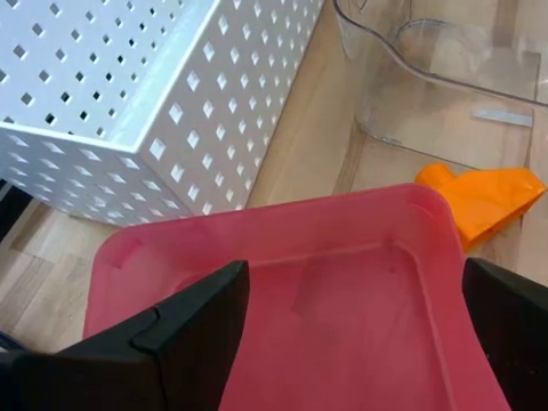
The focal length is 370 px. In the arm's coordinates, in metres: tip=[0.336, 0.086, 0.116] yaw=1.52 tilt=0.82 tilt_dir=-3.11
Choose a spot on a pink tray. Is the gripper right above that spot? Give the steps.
Pink tray: at (276, 274)
Spot straight below the gripper: (360, 336)
Gap right in the image ≈ -0.054 m
Gap up in the image ≈ 0.039 m
Image right, in the arm's axes = (cos(yaw), sin(yaw)) = (cos(1.52), sin(1.52)) = (0.051, 0.999)
Image up, in the arm's axes = (-sin(yaw), cos(yaw)) = (-0.999, 0.051)
Move = gap right × image right + gap up × image up = -0.054 × (0.051, 0.999) + 0.039 × (-0.999, 0.051) = (-0.042, -0.052) m
Goal = tip + move = (0.336, 0.086) + (-0.042, -0.052) = (0.294, 0.034) m
Length of the move = √((-0.042)² + (-0.052)²) = 0.067 m
Lined up (within 0.02 m)? 0.067 ≥ 0.02, so no
